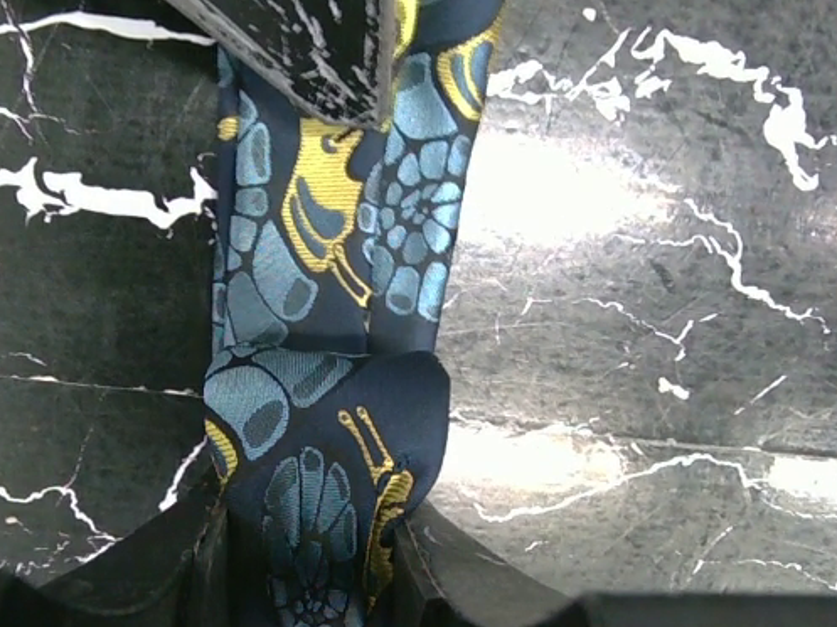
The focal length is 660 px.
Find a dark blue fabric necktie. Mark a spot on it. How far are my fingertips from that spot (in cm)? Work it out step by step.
Where the fingertips would meet: pixel (317, 472), depth ≈ 14.9 cm
Dark blue fabric necktie: pixel (325, 388), depth ≈ 10.9 cm
Forward = object depth − fingertip depth = 10.9 − 14.9 = -4.0 cm
Right of the fingertips ≈ 0.2 cm
Down from the fingertips ≈ -1.9 cm
Straight-line distance = √(forward² + right² + down²) = √((-4.0)² + 0.2² + (-1.9)²) = 4.4 cm
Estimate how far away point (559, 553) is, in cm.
17.1
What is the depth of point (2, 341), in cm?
15.1
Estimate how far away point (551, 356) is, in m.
0.16
